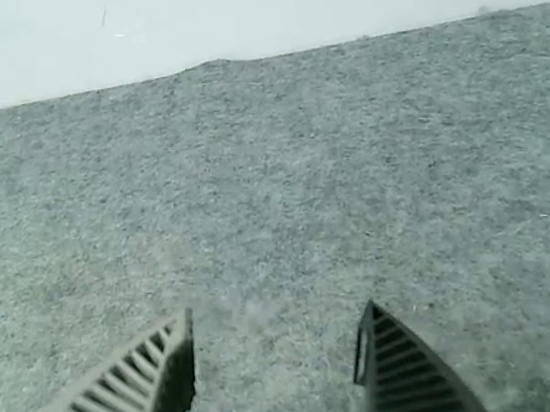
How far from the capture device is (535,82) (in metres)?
0.316

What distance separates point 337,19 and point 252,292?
0.213 meters

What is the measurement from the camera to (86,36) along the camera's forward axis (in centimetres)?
38.8

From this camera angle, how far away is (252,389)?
0.714 feet

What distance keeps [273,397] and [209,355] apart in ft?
0.114

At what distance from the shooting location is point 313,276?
25.1cm

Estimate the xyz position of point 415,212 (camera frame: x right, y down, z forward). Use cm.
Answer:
(6.6, 0.3, 26.6)

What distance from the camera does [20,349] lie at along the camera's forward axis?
0.837ft

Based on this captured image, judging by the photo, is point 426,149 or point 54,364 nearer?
point 54,364

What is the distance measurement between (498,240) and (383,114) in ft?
0.353

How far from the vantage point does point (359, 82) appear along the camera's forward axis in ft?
1.145

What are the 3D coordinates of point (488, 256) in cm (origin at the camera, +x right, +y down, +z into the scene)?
(9.0, 2.1, 24.1)

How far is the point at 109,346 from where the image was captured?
246mm

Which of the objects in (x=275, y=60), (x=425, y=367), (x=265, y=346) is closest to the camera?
(x=425, y=367)

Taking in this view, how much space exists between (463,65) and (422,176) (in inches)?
3.82

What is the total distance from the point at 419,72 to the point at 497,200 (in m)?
0.114

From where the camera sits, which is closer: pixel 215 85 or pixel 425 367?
pixel 425 367

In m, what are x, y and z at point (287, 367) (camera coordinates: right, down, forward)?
(0.005, 0.065, 0.221)

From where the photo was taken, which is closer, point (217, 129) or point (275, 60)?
point (217, 129)

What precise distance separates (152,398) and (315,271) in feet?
0.543

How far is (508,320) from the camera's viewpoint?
218 millimetres

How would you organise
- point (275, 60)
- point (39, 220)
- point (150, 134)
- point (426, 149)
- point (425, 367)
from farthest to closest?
1. point (275, 60)
2. point (150, 134)
3. point (39, 220)
4. point (426, 149)
5. point (425, 367)

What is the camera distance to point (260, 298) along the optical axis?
0.248 metres
